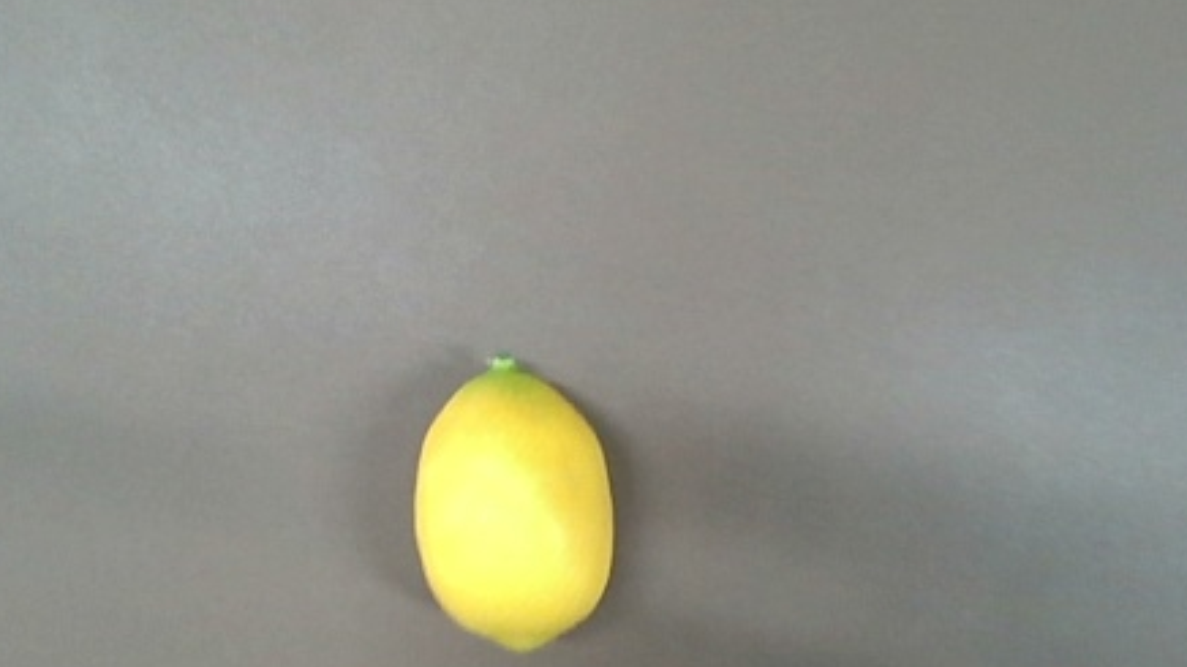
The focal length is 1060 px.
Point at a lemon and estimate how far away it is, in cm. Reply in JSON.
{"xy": [515, 513], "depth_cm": 30.8}
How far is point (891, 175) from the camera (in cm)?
37.3
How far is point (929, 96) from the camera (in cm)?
37.3
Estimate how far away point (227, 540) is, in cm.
37.3
